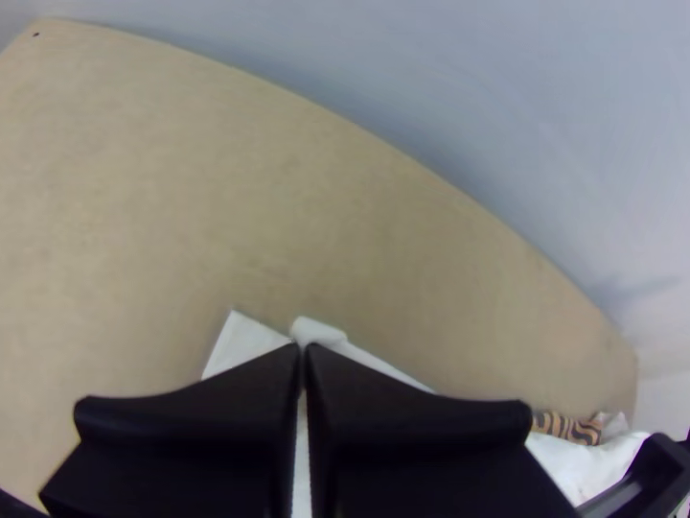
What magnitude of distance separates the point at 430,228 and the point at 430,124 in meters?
0.10

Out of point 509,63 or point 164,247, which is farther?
point 509,63

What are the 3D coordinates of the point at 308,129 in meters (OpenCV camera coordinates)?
(-0.026, -0.099, 0.238)

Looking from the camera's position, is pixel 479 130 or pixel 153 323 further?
pixel 479 130

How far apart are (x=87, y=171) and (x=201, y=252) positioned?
0.10 meters

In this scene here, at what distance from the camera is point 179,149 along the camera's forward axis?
0.620 ft

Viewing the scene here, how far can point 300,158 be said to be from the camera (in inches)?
8.98

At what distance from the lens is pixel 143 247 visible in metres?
0.17

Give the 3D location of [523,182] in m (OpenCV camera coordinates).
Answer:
(0.190, -0.079, 0.305)

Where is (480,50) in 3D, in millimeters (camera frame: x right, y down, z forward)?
(106, -153, 196)

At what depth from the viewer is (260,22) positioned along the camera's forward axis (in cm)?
20.0

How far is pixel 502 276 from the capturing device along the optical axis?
299mm

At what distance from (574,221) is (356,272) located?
0.992 feet

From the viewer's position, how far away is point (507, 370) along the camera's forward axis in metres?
0.27

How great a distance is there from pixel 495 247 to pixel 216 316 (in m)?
0.26

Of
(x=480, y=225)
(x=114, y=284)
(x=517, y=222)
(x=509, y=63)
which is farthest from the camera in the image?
(x=517, y=222)

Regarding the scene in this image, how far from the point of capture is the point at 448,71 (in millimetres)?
220

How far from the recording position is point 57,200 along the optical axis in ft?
0.47

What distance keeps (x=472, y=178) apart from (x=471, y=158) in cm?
2.9

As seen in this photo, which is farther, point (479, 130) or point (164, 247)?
point (479, 130)

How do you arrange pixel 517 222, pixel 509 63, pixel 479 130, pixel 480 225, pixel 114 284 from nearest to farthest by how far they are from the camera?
pixel 114 284, pixel 509 63, pixel 479 130, pixel 480 225, pixel 517 222

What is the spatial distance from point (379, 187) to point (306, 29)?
137mm

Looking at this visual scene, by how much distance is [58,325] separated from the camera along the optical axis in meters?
0.13
